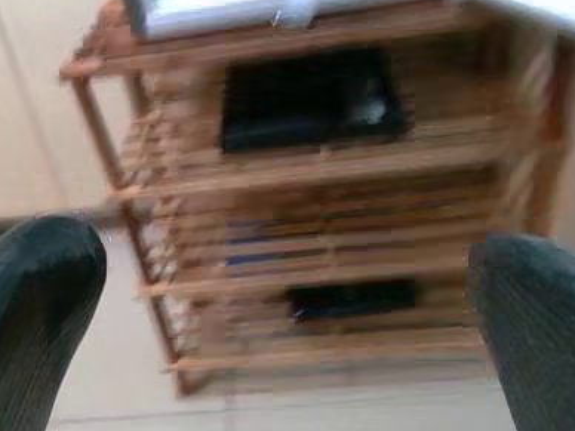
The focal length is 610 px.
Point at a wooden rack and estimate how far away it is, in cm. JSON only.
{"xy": [230, 228], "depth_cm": 101.7}
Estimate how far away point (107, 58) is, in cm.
73.6
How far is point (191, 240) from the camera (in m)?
1.020
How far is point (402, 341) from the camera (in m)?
0.997
